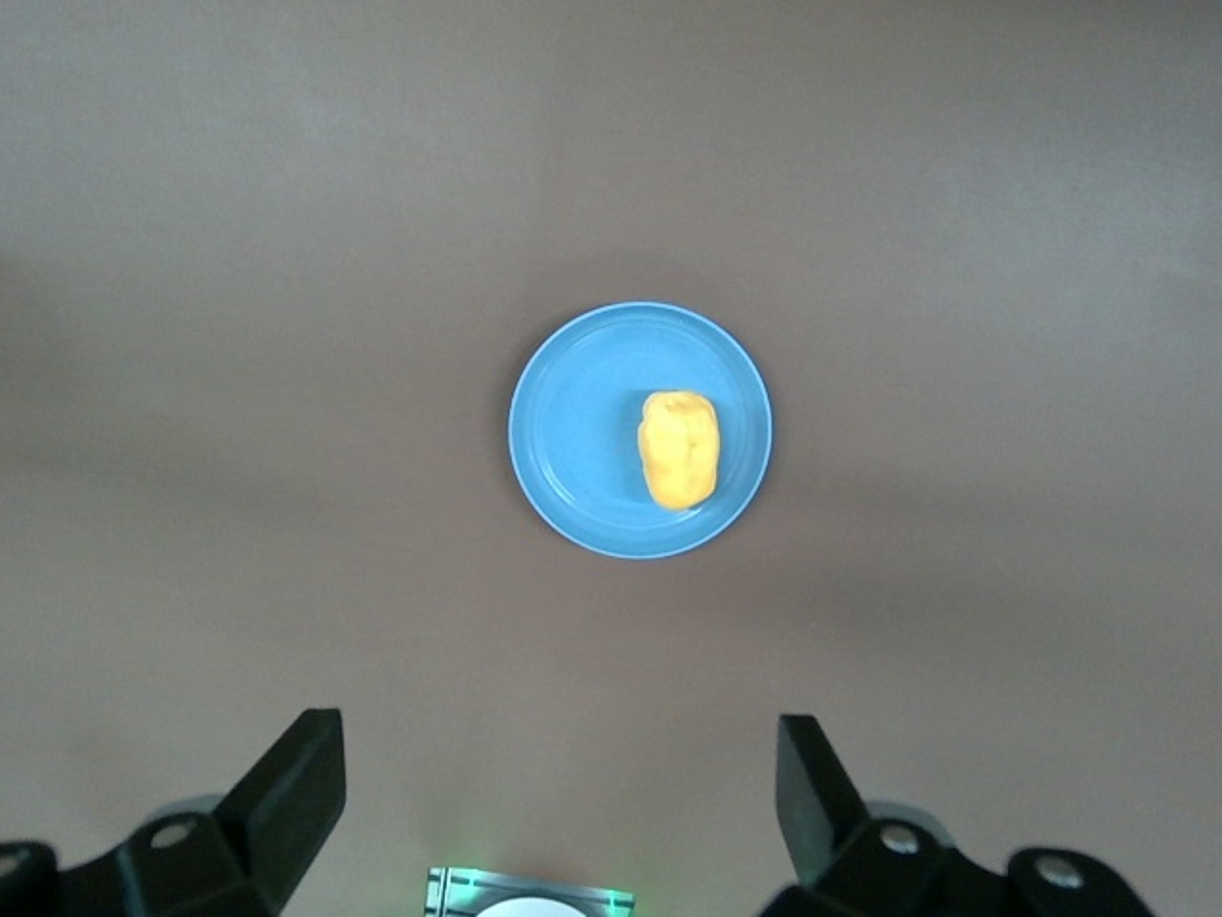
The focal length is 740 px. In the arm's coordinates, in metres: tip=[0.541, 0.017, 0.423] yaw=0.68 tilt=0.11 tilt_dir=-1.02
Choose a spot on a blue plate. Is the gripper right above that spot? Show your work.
Blue plate: at (587, 383)
Going straight down, the gripper lands at: (604, 416)
Gap right in the image ~ -0.013 m
Gap up in the image ~ 0.026 m
Image right, in the arm's axes = (cos(yaw), sin(yaw)) = (cos(0.68), sin(0.68)) = (0.778, 0.629)
Image up, in the arm's axes = (-sin(yaw), cos(yaw)) = (-0.629, 0.778)
Move = gap right * image right + gap up * image up = -0.013 * (0.778, 0.629) + 0.026 * (-0.629, 0.778) = (-0.026, 0.012) m
Goal = tip + move = (0.541, 0.017) + (-0.026, 0.012) = (0.515, 0.029) m
Length of the move = sqrt((-0.026)**2 + 0.012**2) = 0.029 m
Lined up (within 0.02 m)? 0.029 >= 0.02, so no
